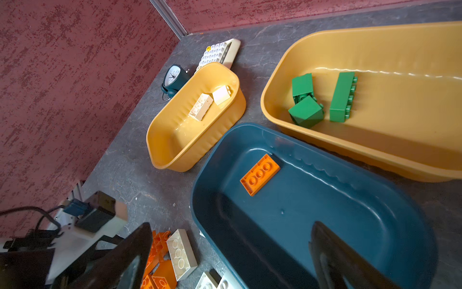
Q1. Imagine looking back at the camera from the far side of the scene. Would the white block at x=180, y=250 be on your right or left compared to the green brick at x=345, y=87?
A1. right

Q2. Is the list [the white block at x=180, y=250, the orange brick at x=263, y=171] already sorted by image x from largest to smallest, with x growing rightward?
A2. no

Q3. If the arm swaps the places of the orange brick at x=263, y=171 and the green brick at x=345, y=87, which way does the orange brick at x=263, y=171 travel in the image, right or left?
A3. right

